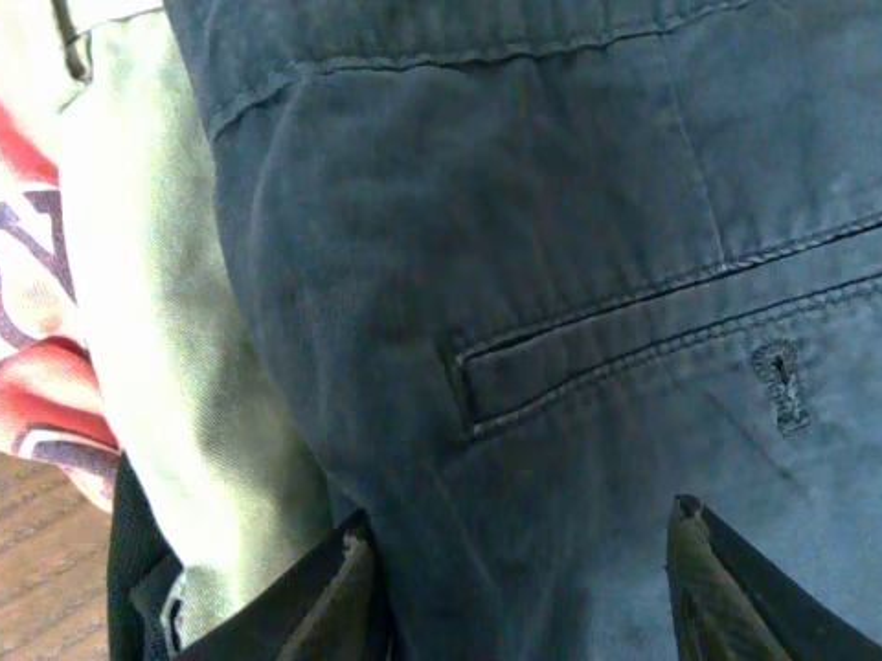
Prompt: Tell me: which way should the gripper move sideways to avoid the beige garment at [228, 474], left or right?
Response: right

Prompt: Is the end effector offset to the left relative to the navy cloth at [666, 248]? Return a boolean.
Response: True

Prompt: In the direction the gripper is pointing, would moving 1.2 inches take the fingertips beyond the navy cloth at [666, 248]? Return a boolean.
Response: False

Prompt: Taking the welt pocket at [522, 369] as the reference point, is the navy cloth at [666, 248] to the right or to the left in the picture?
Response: right

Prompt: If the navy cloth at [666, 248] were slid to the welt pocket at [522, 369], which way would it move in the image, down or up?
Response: down

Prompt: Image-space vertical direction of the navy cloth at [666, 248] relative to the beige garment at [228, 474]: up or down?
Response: up

